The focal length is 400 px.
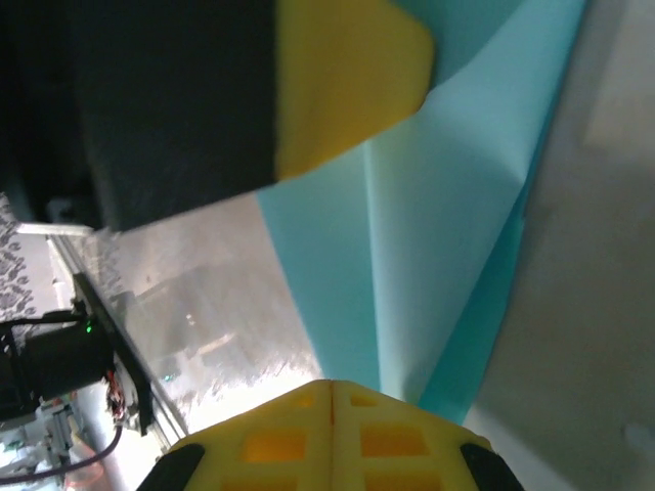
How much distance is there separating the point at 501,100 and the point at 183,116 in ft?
0.19

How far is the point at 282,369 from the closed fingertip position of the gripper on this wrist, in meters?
0.07

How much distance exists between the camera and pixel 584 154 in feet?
0.22

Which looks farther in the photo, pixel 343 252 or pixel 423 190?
pixel 343 252

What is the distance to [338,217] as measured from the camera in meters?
0.12

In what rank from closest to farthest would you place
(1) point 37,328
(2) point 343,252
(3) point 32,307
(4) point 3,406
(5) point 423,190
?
(5) point 423,190 → (2) point 343,252 → (4) point 3,406 → (1) point 37,328 → (3) point 32,307

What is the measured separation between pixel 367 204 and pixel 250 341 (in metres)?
0.10

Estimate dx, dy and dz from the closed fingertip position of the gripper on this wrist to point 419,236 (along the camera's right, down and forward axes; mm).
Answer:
(21, -38, 4)

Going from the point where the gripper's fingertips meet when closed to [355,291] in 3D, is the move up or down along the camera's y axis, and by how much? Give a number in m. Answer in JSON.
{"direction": "up", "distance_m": 0.023}

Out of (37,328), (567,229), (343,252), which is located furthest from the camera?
(37,328)

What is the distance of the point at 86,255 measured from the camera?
0.41 m

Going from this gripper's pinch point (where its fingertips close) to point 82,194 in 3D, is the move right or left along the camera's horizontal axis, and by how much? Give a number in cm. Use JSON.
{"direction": "left", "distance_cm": 5.1}

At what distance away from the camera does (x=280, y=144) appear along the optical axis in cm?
6.8

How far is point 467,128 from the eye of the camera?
0.08m

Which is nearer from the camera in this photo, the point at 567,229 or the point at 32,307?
the point at 567,229

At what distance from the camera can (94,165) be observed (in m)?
0.07

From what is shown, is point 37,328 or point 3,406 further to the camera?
point 37,328

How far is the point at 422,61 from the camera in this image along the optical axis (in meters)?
0.08

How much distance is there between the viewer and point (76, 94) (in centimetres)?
6.2

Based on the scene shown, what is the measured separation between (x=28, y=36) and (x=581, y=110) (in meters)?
0.09

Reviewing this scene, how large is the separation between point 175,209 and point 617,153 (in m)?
0.07

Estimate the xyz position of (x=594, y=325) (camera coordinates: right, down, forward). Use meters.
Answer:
(0.048, 0.014, 0.072)

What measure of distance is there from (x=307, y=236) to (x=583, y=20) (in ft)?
0.29

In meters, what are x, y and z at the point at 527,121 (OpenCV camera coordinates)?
(0.037, -0.024, 0.073)

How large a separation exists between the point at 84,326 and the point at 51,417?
2.974 ft

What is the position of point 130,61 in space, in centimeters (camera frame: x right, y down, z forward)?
(-3.0, -2.8, 6.0)

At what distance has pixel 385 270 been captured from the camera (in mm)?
107
